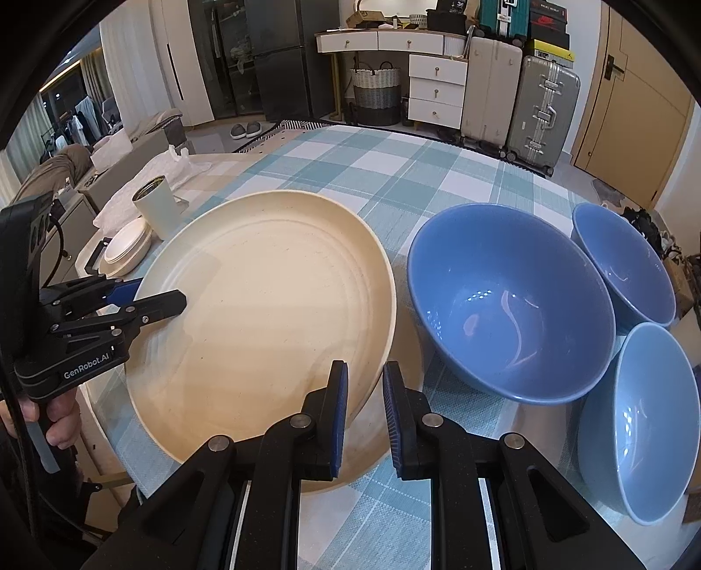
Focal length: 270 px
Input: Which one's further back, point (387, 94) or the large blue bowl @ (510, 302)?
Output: point (387, 94)
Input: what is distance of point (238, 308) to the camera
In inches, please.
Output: 6.3
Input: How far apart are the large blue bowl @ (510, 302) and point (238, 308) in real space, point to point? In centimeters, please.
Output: 24.5
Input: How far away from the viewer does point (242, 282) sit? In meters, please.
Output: 0.166
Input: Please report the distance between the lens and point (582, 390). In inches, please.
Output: 4.8
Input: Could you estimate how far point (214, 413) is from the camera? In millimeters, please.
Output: 136
